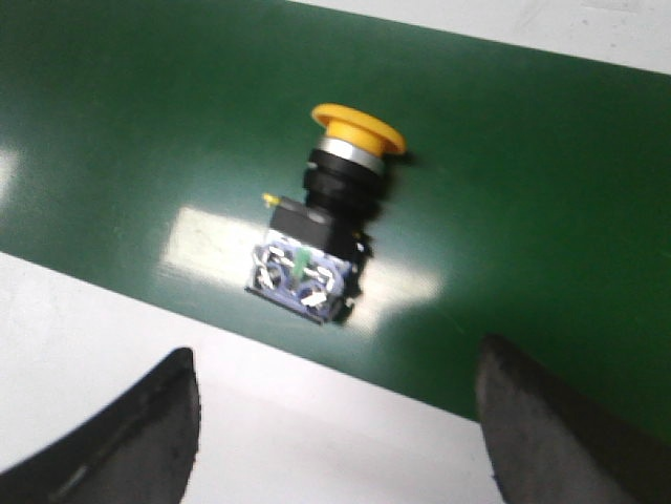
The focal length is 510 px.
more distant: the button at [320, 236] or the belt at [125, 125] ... belt
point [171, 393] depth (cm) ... 10
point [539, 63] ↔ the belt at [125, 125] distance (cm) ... 19
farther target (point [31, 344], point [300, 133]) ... point [31, 344]
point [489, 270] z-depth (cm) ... 21
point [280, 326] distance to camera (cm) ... 22
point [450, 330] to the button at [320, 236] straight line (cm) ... 6
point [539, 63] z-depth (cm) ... 22
